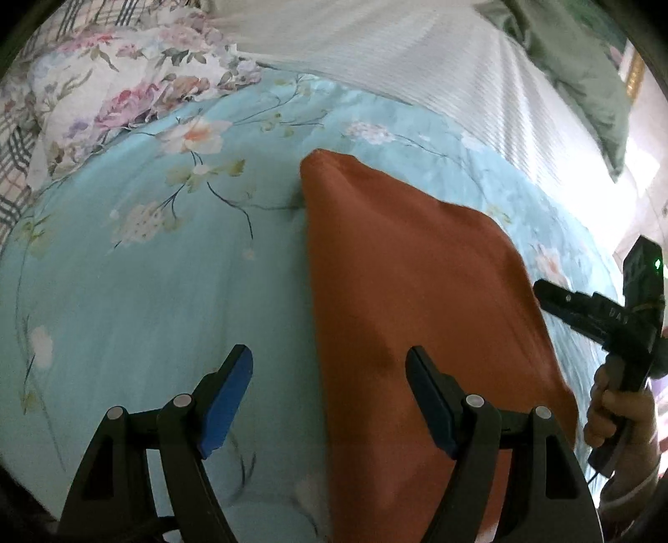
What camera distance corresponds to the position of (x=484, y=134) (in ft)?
1.35

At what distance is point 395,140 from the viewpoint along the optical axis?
33.7 cm

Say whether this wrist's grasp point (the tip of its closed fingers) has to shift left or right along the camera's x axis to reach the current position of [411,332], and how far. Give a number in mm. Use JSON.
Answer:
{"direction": "right", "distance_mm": 48}

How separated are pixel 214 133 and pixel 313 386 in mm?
300

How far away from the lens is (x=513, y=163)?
44.0cm

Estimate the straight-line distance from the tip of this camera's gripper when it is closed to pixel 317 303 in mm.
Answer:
29

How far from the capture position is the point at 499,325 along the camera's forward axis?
0.564 ft

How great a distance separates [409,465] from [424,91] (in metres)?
0.55

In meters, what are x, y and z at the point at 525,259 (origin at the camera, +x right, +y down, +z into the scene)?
(0.306, -0.032, 0.315)

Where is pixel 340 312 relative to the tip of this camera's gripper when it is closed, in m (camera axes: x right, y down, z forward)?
(0.007, -0.017, 0.010)

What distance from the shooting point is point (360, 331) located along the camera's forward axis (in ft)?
0.44

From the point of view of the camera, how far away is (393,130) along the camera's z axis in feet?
1.14

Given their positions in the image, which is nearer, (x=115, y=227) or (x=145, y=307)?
(x=145, y=307)

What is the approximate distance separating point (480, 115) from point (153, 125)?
1.909 feet

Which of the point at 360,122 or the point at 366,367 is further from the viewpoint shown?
the point at 360,122

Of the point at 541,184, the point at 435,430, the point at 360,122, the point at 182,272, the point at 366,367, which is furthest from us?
the point at 541,184

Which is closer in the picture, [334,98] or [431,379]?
[431,379]

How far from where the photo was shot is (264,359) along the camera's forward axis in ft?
0.48

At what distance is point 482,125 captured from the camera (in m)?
0.40

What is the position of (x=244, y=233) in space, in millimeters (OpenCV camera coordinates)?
(-67, -37, 195)

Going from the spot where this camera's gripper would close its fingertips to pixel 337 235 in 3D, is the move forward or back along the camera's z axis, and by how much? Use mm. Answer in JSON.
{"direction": "forward", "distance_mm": 37}

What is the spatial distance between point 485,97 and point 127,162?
0.61m

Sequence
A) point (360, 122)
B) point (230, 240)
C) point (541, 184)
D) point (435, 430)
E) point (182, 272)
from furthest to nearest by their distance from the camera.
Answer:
point (541, 184) > point (360, 122) > point (230, 240) > point (182, 272) > point (435, 430)

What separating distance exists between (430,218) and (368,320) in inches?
5.32

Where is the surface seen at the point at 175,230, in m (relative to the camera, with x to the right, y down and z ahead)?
(-0.125, -0.040, 0.179)

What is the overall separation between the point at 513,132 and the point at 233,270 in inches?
23.74

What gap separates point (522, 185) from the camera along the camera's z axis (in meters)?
0.41
